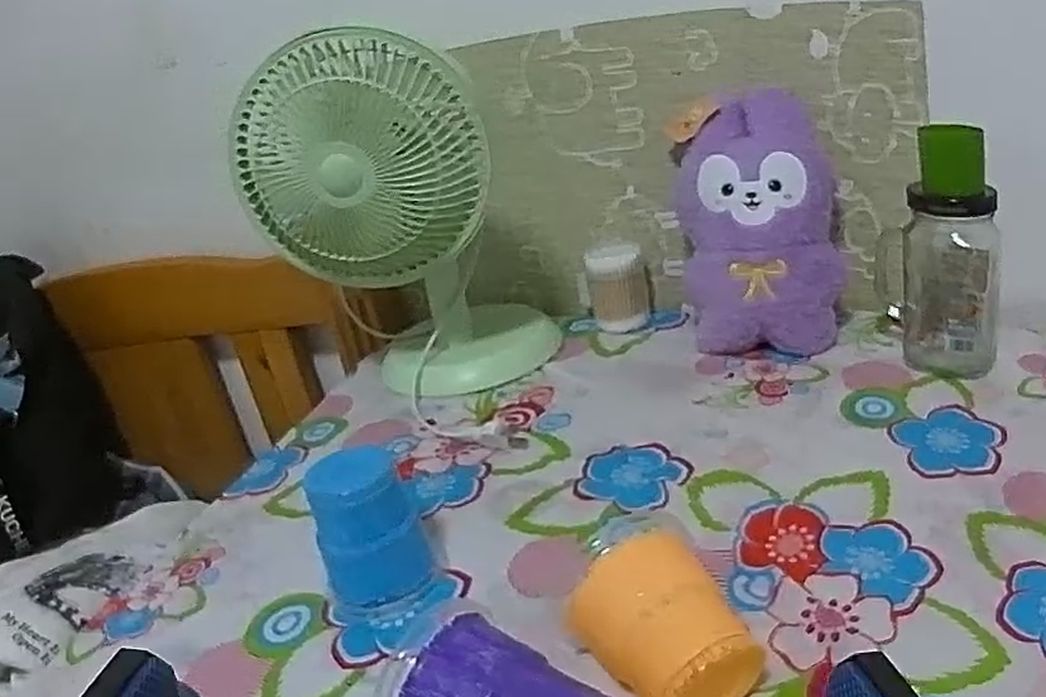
Query: On a mirror-reversed display of this view, which side of the orange cup at column 648, row 611 would the blue cup at column 375, row 549 show up on, right or left?
Result: right
Query: If the camera image is displayed rotated a half-turn, which side, right or left, would the orange cup at column 648, row 611 be on relative to the blue cup at column 375, row 549?
Result: left
